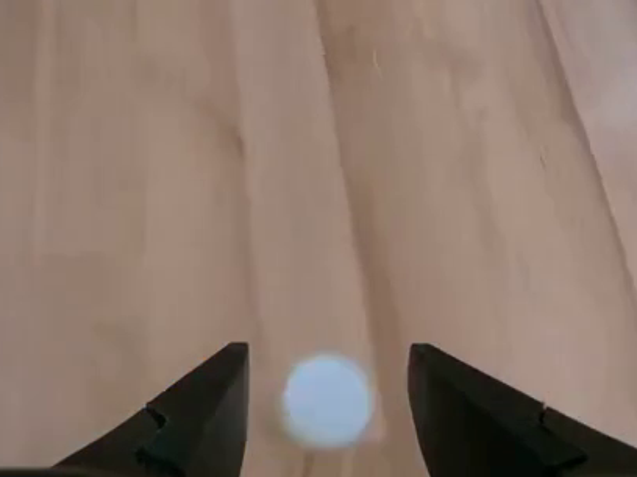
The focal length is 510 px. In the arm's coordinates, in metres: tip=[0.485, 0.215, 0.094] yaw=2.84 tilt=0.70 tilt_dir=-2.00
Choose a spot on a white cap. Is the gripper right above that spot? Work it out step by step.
White cap: pixel (330, 399)
Spot straight below the gripper: (305, 385)
Offset right in the picture ≈ 0.008 m
Offset up in the picture ≈ -0.004 m
Picture right, in the arm's axes = (cos(yaw), sin(yaw)) = (cos(2.84), sin(2.84)) = (-0.955, 0.297)
Picture up, in the arm's axes = (-sin(yaw), cos(yaw)) = (-0.297, -0.955)
Move = offset right × picture right + offset up × picture up = 0.008 × (-0.955, 0.297) + (-0.004) × (-0.297, -0.955) = (-0.006, 0.006) m
New position = tip + move = (0.485, 0.215) + (-0.006, 0.006) = (0.479, 0.221) m
Length of the move = √((-0.006)² + 0.006²) = 0.008 m
Lined up (within 0.02 m)? 0.008 < 0.02, so yes
